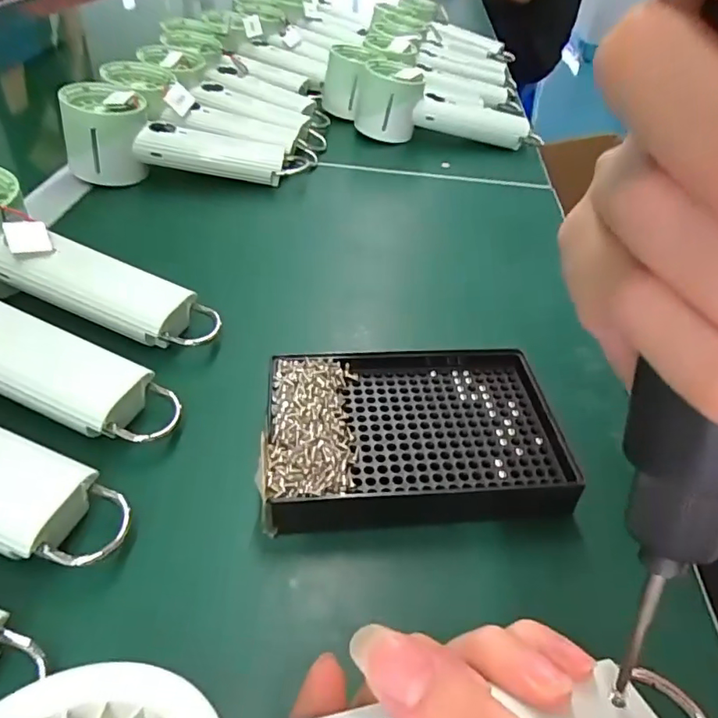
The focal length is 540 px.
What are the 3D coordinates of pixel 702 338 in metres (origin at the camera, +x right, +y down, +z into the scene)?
(0.062, -0.004, 0.098)

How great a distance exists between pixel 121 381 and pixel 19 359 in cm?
4.8

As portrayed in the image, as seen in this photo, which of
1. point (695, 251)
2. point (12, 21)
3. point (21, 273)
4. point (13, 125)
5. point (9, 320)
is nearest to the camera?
point (695, 251)

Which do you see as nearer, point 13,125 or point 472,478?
point 472,478

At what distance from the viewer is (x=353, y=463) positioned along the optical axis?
9.76 inches

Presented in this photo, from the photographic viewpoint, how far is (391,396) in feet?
0.923

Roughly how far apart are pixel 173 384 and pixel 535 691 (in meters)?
0.224

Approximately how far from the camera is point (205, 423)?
287mm

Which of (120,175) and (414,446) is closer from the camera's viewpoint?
(414,446)

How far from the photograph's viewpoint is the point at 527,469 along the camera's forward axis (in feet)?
0.827

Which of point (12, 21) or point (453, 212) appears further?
point (12, 21)

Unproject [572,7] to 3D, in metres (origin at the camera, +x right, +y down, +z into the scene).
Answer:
(0.585, -0.963, 1.490)

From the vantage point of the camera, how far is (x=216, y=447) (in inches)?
11.02

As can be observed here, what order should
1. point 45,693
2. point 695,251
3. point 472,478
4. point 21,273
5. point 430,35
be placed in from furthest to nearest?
point 430,35
point 21,273
point 472,478
point 45,693
point 695,251

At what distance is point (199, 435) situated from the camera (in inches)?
11.06

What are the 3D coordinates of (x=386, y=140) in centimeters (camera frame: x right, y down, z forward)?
(2.9, -22.6, 56.3)

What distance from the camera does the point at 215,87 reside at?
543 mm

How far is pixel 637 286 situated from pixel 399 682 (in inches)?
4.28

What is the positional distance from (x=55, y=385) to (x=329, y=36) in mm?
692

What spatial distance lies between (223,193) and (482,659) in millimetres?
414

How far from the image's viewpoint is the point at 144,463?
10.28 inches

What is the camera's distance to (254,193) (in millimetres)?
472

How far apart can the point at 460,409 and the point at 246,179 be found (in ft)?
0.993
